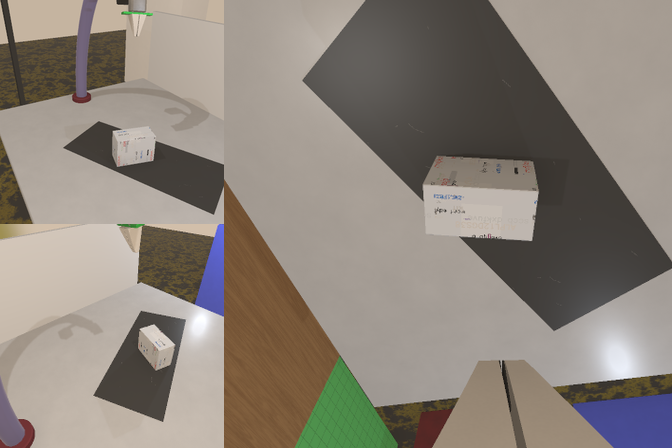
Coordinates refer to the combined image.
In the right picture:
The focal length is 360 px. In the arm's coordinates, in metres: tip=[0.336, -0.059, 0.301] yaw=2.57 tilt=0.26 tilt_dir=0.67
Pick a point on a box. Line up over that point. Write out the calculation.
Box: pixel (480, 198)
Where the gripper would land: (504, 115)
Error right in the picture ~ -0.021 m
Error up in the picture ~ -0.065 m
Picture right, in the arm's axes = (cos(yaw), sin(yaw)) = (cos(2.57), sin(2.57)) = (-0.841, 0.541)
Picture up, in the arm's axes = (-sin(yaw), cos(yaw)) = (-0.541, -0.841)
Move = error right * picture right + error up * picture up = -0.021 * (-0.841, 0.541) + (-0.065) * (-0.541, -0.841) = (0.053, 0.043) m
Goal = tip + move = (0.336, -0.059) + (0.053, 0.043) = (0.389, -0.016) m
Length of the move = sqrt(0.053**2 + 0.043**2) = 0.068 m
Already lined up (within 0.02 m)? 0.068 >= 0.02, so no
